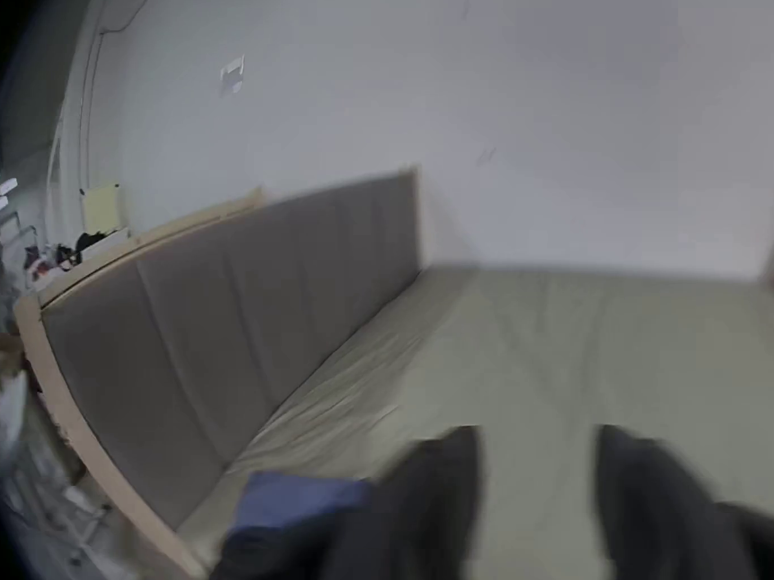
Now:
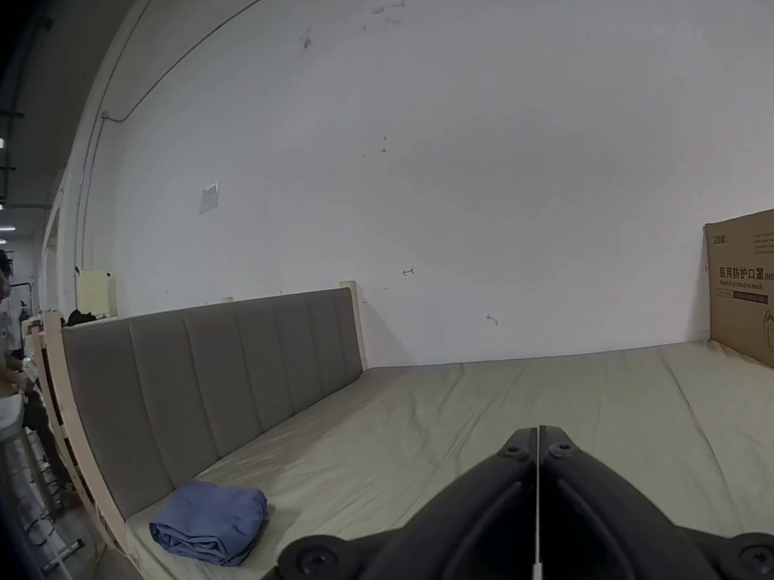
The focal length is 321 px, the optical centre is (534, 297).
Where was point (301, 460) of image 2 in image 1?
[394, 403]
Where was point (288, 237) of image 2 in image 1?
[333, 115]
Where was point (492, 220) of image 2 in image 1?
[591, 114]
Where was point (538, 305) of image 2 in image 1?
[627, 215]
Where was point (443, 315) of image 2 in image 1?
[520, 212]
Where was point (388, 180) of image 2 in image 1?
[467, 53]
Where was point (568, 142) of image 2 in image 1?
[684, 48]
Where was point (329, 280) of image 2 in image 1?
[386, 161]
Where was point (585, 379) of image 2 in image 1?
[680, 307]
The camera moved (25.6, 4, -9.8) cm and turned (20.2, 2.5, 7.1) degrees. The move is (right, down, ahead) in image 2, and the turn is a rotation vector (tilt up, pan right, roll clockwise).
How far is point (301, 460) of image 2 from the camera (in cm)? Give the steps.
In image 1: (394, 403)
Lens distortion: too large to triangulate
Depth ≈ 50.5 cm
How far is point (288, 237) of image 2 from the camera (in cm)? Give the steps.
In image 1: (333, 115)
Lens distortion: too large to triangulate
Depth ≈ 122.0 cm
